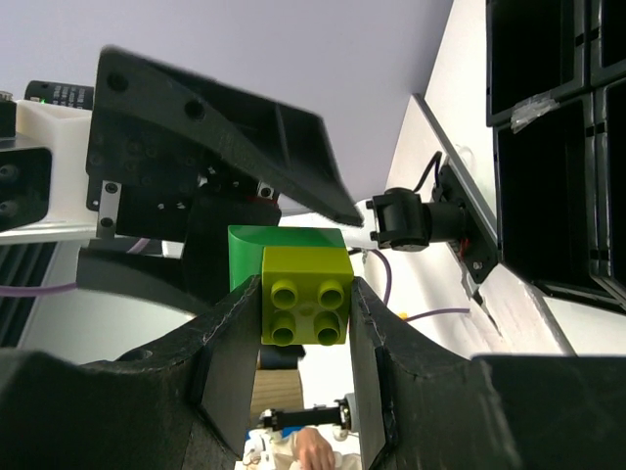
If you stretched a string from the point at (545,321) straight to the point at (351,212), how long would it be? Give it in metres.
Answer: 0.387 m
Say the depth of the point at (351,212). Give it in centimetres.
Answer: 15.2 cm
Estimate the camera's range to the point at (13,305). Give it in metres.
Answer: 2.832 m
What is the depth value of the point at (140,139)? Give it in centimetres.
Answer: 18.0 cm
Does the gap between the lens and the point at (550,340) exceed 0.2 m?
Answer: yes
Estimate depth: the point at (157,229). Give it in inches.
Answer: 8.2 in
